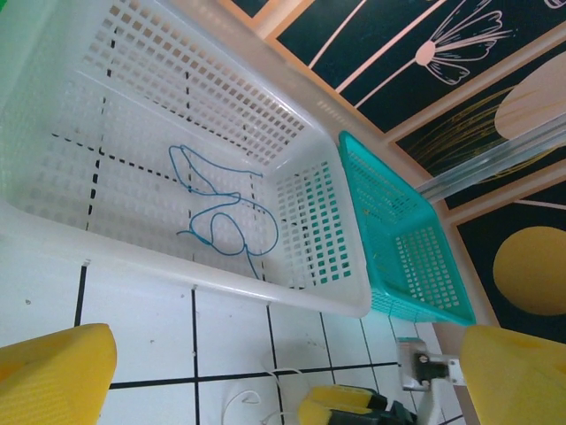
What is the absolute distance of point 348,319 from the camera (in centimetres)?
51.0

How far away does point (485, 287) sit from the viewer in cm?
75.2

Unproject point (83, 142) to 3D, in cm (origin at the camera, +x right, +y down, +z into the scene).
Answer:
(-17.7, -6.5, 31.1)

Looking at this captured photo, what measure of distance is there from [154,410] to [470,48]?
0.619m

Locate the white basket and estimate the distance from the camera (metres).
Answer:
(179, 275), 0.207 metres

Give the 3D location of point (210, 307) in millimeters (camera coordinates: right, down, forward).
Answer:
(-69, 91, 342)

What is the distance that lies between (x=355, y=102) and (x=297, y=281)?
0.343 meters

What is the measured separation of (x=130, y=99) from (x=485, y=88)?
582mm

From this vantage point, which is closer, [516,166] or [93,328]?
[93,328]

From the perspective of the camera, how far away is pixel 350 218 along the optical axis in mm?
414

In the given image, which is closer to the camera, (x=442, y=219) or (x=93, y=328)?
(x=93, y=328)

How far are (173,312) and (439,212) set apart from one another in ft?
2.437

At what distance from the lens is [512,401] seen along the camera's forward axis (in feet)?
0.247

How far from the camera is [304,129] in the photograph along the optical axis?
461mm

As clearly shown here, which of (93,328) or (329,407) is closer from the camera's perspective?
(93,328)

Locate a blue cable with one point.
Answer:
[222, 213]

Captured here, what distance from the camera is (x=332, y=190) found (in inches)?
17.31

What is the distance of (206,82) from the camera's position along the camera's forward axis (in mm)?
386

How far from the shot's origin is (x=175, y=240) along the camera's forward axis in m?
0.339
